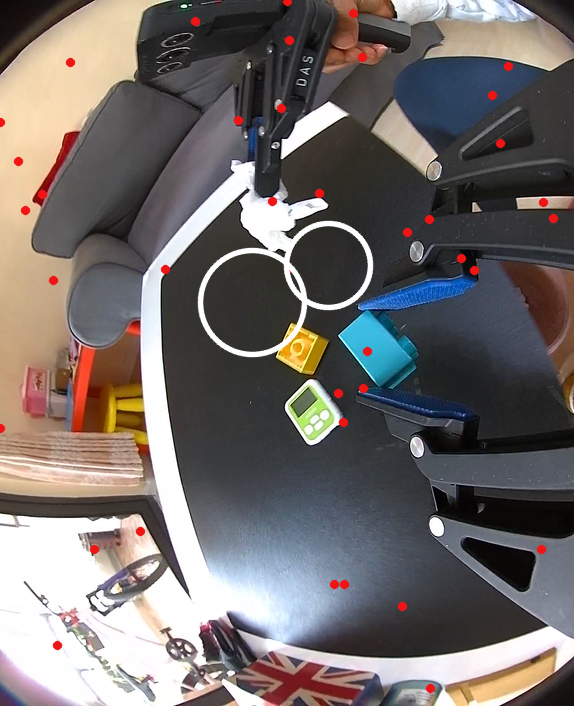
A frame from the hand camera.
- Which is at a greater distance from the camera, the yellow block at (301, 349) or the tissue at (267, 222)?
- the yellow block
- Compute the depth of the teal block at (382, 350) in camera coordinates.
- 4.4 inches
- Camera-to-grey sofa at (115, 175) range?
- 26.8 inches
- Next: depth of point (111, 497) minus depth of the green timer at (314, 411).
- 30.1 inches
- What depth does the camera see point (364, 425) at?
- 8.0 inches
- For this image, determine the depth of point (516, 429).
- 5.4 inches
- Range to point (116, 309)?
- 21.6 inches
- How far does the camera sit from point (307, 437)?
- 8.8 inches
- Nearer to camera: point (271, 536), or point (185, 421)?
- point (271, 536)
